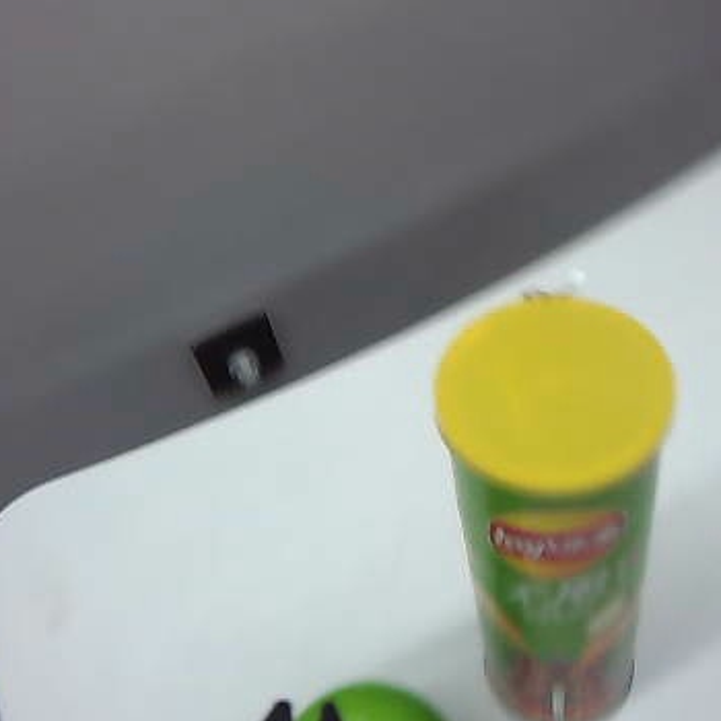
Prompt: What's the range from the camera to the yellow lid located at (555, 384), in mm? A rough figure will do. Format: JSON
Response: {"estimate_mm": 283}

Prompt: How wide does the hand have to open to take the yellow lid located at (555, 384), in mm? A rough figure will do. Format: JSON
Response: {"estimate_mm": 70}

